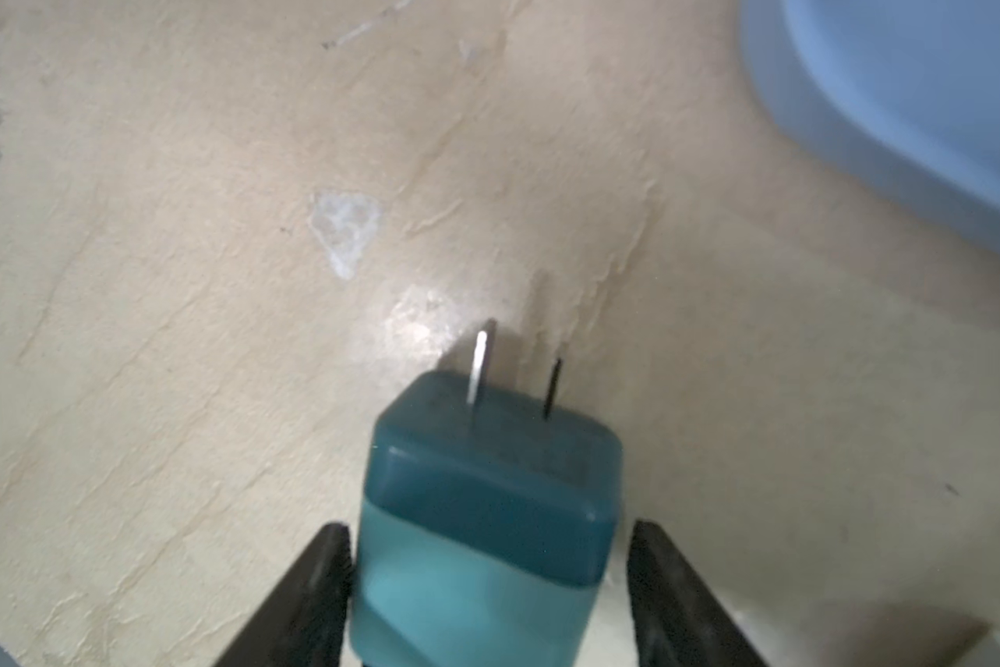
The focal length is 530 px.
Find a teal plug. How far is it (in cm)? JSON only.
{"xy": [492, 473], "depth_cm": 8.2}
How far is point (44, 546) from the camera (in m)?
0.15
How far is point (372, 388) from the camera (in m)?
0.11
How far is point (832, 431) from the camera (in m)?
0.09
